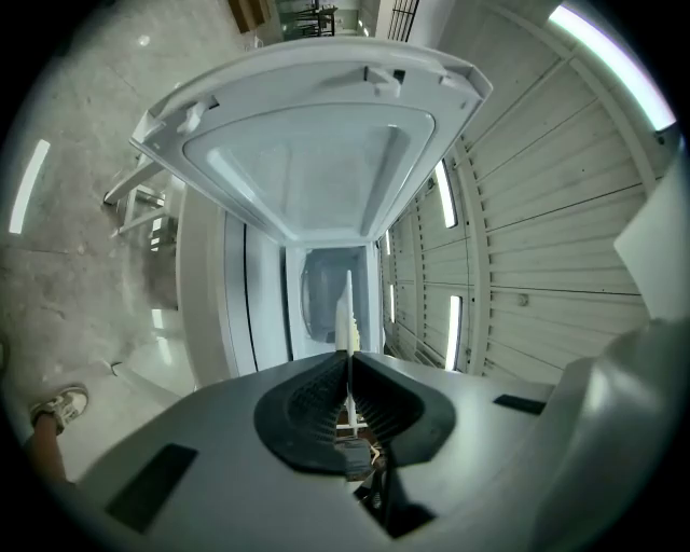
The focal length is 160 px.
<question>distance camera the surface at 456,292
In m, please. Number only.</question>
<answer>2.28</answer>
<question>Find the distance between the surface at 423,257 and the camera. In m, please. Number only.</question>
<answer>3.33</answer>
<question>How far from the camera would you say the surface at 446,305 is in m? Number only.</question>
<answer>2.53</answer>
